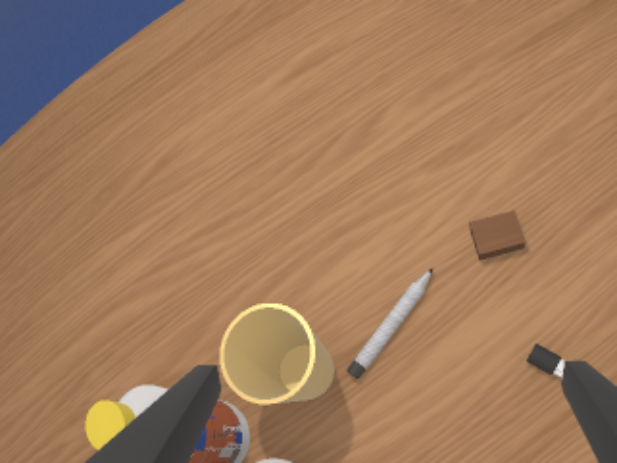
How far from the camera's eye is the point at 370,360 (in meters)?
0.386

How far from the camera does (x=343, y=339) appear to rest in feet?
1.338

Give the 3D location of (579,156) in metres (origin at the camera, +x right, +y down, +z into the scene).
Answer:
(0.227, -0.066, 0.406)

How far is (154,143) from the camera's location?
547 mm

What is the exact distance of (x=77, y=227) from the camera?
1.762 feet

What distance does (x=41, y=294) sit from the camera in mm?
520

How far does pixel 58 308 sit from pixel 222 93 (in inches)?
10.99

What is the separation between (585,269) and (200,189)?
0.350 m

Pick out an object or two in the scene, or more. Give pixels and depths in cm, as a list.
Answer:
- cup (273, 356): 39.9 cm
- marker (389, 325): 38.9 cm
- bottle (214, 446): 34.3 cm
- plug (546, 360): 34.4 cm

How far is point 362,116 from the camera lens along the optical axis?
0.482m

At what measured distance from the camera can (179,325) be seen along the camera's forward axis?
0.455 metres

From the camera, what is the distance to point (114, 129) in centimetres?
57.6

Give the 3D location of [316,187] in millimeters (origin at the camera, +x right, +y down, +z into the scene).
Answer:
(7, -39, 467)

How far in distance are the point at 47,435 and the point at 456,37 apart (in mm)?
562
